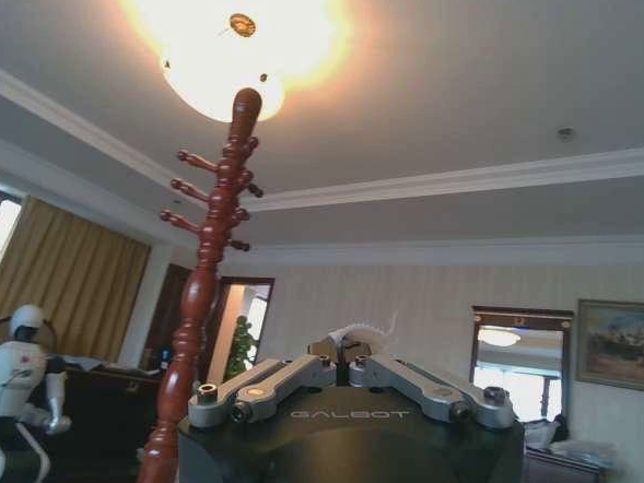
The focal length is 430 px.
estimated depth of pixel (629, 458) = 280.3 centimeters.
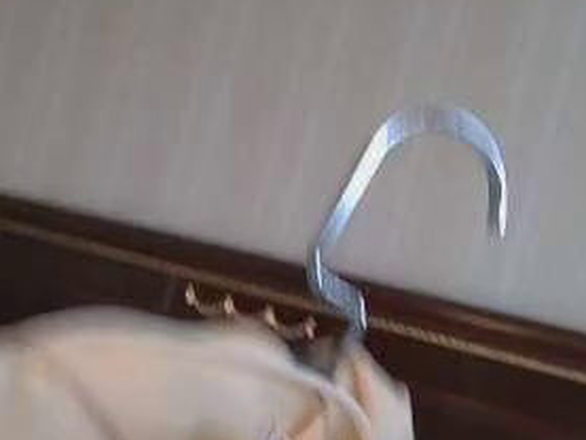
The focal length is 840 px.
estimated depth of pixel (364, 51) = 209.2 centimeters.
